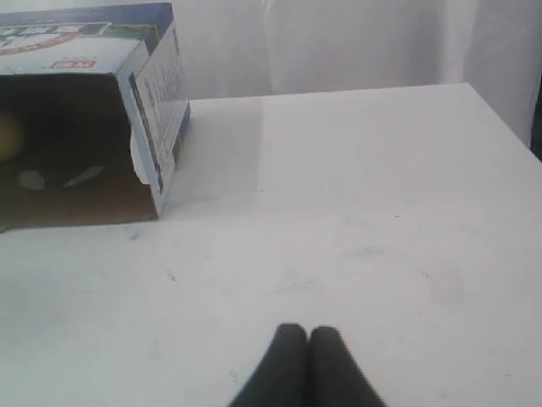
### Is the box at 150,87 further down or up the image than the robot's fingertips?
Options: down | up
up

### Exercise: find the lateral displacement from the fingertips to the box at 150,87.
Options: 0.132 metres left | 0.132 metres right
0.132 metres left

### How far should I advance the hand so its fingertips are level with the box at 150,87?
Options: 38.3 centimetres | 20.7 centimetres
38.3 centimetres

